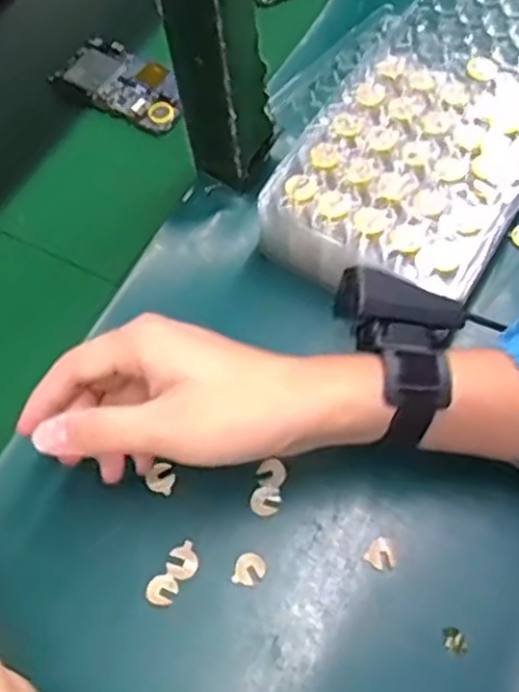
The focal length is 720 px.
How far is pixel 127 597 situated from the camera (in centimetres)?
42.5

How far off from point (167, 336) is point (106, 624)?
0.17 metres

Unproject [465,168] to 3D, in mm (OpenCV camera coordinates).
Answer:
(132, -114, 447)

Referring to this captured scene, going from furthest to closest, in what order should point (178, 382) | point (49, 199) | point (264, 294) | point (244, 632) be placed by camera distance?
point (49, 199)
point (264, 294)
point (244, 632)
point (178, 382)

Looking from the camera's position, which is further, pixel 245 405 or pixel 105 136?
pixel 105 136

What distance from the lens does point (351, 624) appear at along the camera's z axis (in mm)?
415

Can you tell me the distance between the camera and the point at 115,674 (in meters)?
0.41

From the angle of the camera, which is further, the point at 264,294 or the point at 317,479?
the point at 264,294

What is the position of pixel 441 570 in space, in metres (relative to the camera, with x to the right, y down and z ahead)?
(0.105, 0.127, 0.422)

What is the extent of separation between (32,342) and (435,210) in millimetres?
296

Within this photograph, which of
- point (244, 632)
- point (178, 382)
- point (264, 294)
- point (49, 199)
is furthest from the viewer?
point (49, 199)

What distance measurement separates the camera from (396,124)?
1.542 feet

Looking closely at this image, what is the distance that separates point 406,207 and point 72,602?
30.6cm

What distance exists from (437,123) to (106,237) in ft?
0.83

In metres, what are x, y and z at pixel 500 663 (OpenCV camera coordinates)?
(0.132, 0.172, 0.404)

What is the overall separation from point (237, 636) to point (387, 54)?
1.276 feet

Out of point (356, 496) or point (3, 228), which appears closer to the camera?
point (356, 496)

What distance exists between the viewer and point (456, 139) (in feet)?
1.50

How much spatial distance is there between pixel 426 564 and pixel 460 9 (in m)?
0.47

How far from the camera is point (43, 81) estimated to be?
613 mm

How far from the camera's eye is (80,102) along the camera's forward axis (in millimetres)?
607

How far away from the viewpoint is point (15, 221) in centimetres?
54.8

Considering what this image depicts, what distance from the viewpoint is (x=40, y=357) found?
51.8 cm
